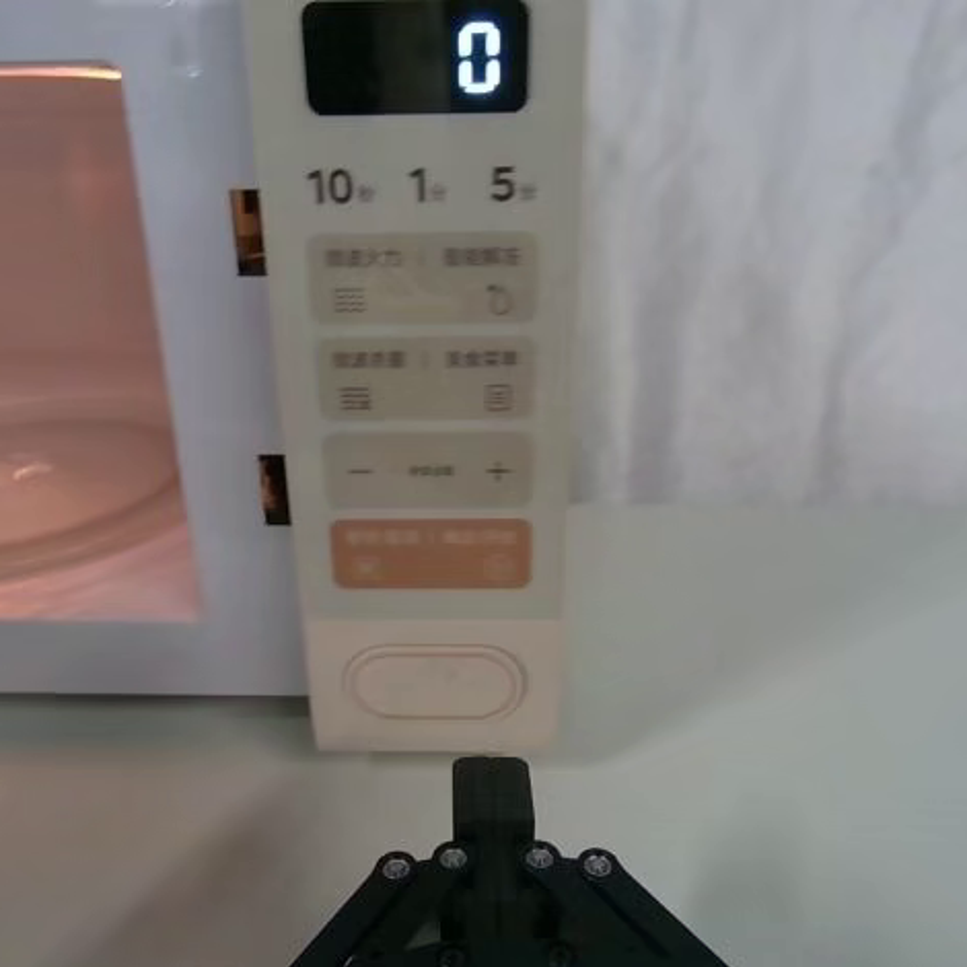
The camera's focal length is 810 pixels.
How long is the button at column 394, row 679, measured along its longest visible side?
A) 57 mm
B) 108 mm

A

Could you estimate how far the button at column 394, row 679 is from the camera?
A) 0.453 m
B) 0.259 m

B

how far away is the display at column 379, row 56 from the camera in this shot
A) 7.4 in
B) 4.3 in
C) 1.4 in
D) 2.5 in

A

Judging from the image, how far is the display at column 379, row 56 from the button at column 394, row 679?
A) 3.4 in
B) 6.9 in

B

